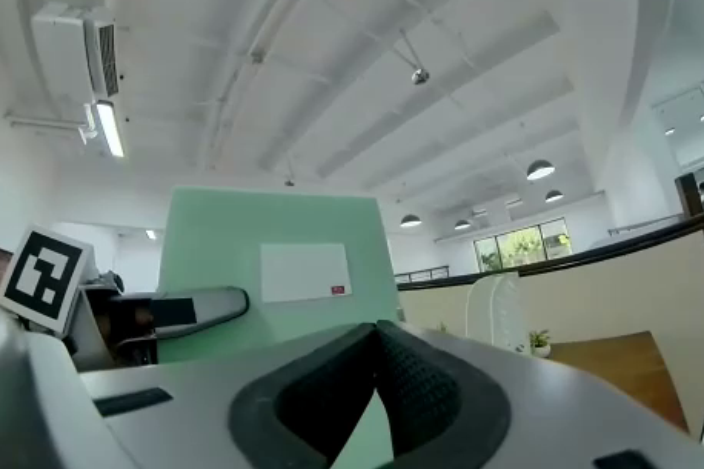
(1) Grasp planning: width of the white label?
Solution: 5.6 cm.
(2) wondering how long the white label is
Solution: 9.0 cm.
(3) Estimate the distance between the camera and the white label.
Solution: 22.3 cm.
